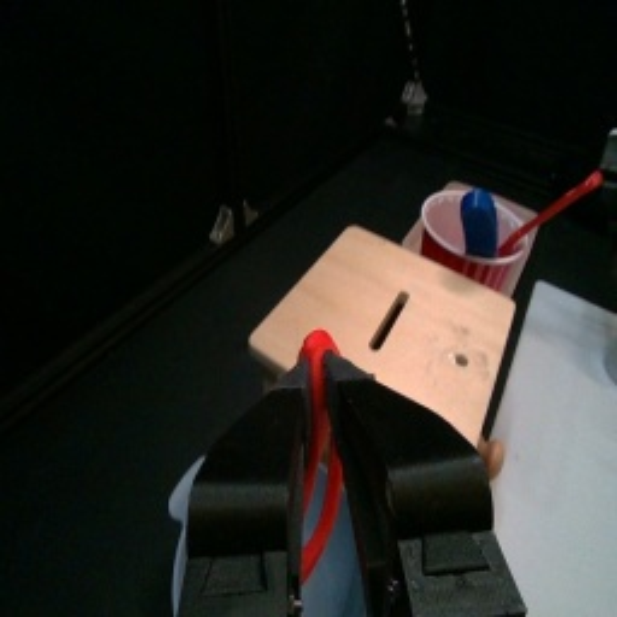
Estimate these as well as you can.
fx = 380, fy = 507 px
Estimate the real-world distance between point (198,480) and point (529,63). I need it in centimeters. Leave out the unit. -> 82.9
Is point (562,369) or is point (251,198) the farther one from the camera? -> point (251,198)
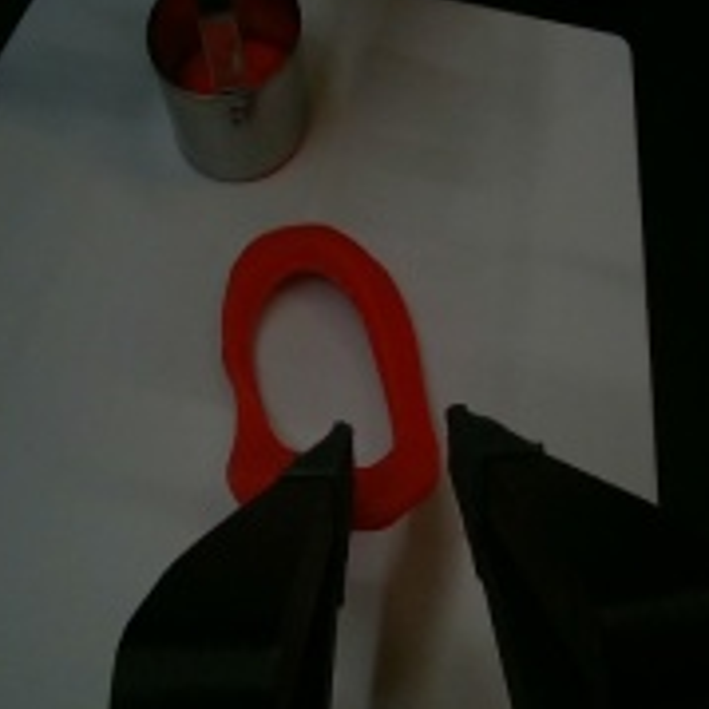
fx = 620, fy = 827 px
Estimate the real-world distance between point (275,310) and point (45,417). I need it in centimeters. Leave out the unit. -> 7.7
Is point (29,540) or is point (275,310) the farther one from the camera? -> point (275,310)
